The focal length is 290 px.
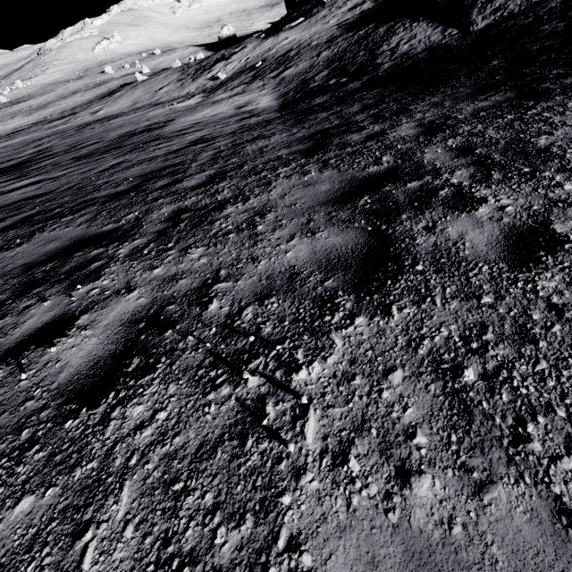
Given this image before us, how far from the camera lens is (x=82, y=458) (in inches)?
62.1

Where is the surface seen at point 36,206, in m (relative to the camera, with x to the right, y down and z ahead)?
(-5.84, -1.85, 6.69)

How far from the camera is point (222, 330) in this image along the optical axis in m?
2.15

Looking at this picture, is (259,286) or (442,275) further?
(259,286)

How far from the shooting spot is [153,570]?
115 centimetres

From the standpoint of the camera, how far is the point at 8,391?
2.09 metres

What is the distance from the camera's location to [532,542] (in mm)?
1006

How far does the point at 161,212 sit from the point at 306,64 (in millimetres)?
22212

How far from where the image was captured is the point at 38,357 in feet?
7.60

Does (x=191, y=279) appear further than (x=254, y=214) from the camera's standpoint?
No

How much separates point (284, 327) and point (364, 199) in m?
2.10

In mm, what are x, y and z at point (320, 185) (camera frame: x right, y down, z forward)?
(484, -1414, 4023)

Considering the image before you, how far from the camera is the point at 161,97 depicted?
29984 mm

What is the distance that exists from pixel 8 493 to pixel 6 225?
647 centimetres

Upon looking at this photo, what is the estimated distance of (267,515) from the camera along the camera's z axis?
1.22m

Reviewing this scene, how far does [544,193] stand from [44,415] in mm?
4436

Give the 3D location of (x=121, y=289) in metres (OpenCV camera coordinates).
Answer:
(-1.66, 0.03, 2.90)

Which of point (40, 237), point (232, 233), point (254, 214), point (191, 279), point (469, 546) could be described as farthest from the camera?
point (40, 237)

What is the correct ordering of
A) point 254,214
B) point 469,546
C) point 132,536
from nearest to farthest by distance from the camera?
point 469,546
point 132,536
point 254,214

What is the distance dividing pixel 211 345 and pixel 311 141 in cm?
572

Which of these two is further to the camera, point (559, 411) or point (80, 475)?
point (80, 475)

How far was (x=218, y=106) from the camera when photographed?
17672mm

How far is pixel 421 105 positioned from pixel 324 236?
6135 millimetres
